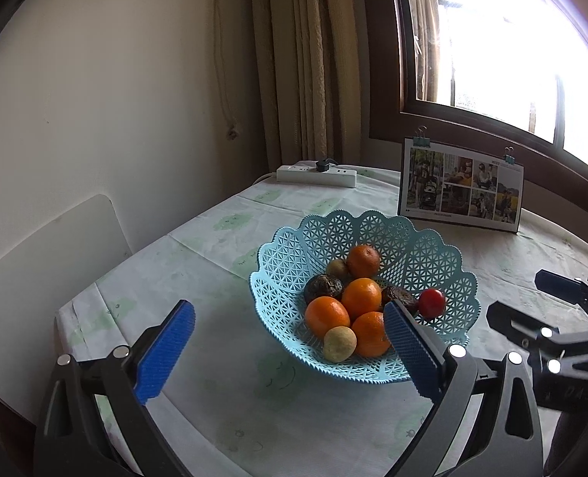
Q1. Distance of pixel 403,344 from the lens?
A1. 8.5 cm

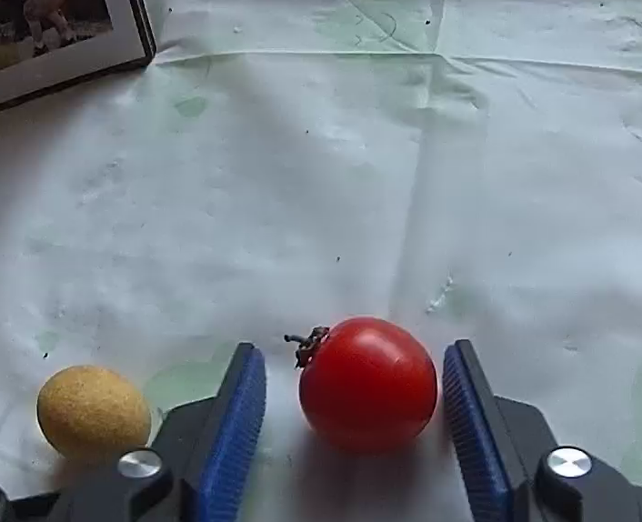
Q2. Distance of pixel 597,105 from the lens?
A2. 16.7 cm

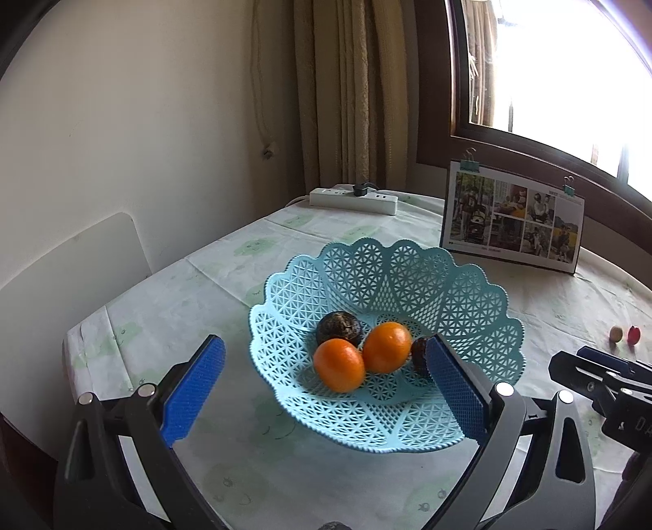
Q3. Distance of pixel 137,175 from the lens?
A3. 45.9 cm

